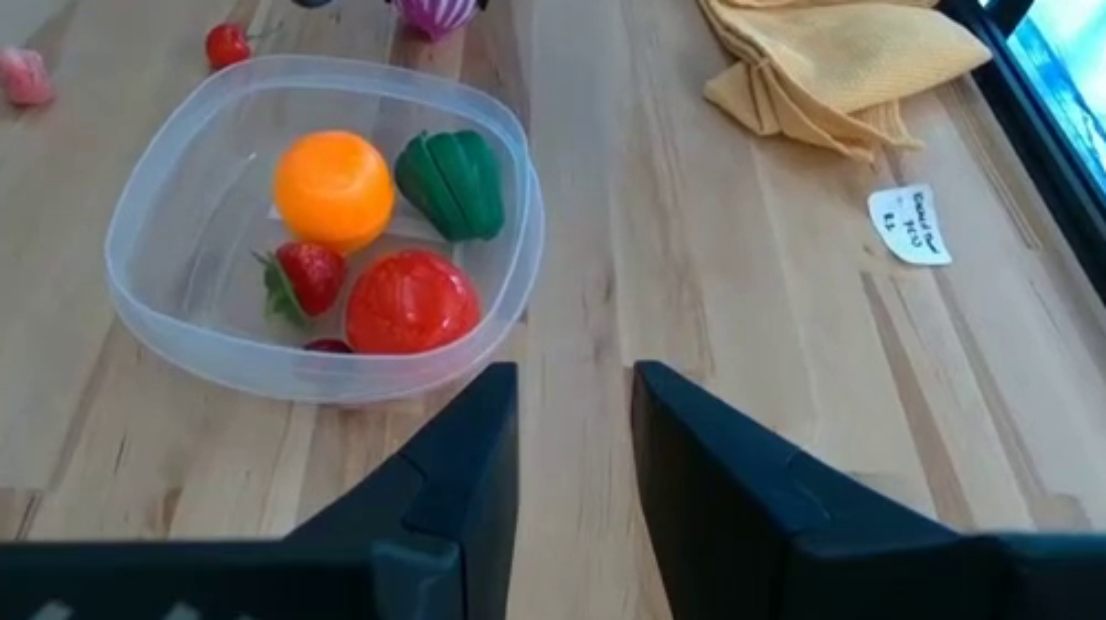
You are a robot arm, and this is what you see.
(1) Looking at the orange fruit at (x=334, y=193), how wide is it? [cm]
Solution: Maybe 5.1 centimetres.
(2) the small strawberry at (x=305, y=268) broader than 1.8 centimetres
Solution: yes
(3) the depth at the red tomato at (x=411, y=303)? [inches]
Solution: About 11.2 inches.
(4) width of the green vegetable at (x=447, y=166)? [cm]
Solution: It measures about 4.7 centimetres.
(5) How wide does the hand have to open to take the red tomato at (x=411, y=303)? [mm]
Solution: About 52 millimetres across.
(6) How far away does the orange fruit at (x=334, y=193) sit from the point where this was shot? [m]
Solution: It's 0.303 metres away.
